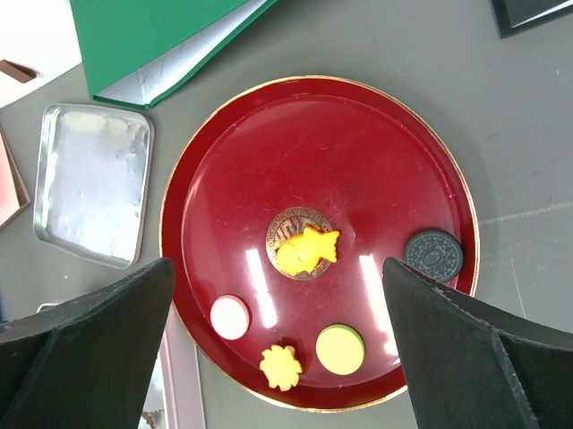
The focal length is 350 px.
Question: If the green round at x=340, y=348 were packed so it is in the same image column as the pink round at x=230, y=317, would that mean pushing it left?
1. yes 2. no
Answer: 1.

Question: Judged from the camera's view, is the sentence 'the green round at x=340, y=348 is not on the gripper's left' true or false?
1. true 2. false
Answer: 1.

